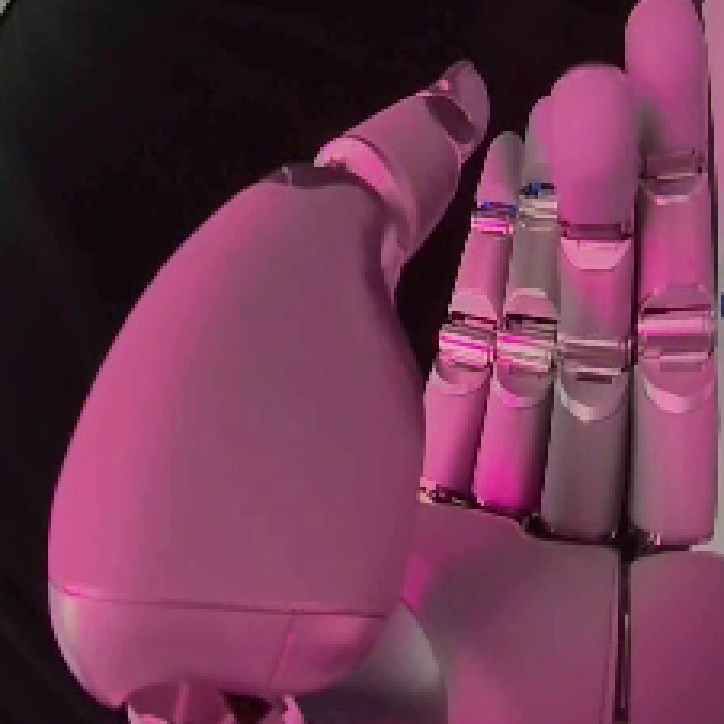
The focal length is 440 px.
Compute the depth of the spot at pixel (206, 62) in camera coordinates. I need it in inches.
about 29.9 inches
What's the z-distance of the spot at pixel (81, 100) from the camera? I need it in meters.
about 0.822 meters
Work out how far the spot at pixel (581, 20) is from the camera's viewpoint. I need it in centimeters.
about 63.4 centimeters
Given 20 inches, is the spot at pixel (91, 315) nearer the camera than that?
no
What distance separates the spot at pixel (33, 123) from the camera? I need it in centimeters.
about 85.2 centimeters
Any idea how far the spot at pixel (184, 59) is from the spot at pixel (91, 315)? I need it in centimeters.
about 45.5 centimeters
